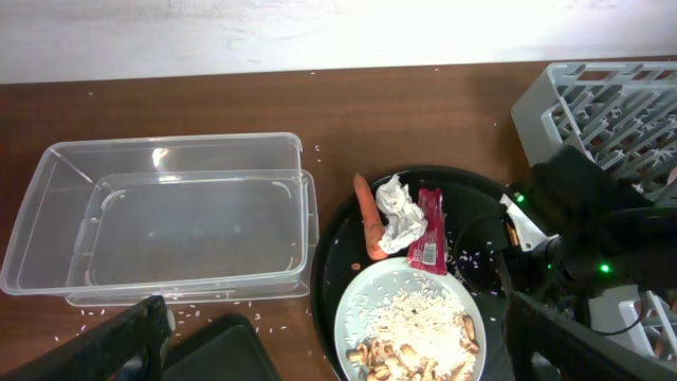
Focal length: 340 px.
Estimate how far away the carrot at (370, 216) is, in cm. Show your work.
True size: about 12.0 cm
Endpoints: (363, 176), (379, 260)
Size in pixels = sqrt((379 - 363)^2 + (260 - 176)^2) = 86 px
Distance from the camera = focal length * true size / size in pixels = 340 * 12.0 / 86 = 47.4 cm
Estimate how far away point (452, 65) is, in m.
0.673
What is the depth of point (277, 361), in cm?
42.0
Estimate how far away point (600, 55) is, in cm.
69.7
